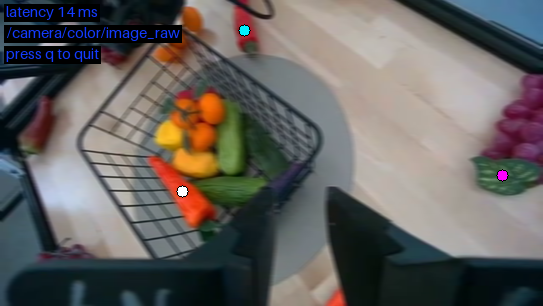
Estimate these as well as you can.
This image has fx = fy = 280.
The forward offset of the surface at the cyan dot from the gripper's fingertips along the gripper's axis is 0.403 meters.
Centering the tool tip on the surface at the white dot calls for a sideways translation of 0.132 meters to the left.
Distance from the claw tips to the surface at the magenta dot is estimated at 0.303 meters.
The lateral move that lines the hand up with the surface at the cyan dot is 0.056 meters to the left.
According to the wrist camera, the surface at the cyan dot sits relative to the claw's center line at 0.085 meters up.
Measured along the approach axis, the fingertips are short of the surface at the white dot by 0.234 meters.
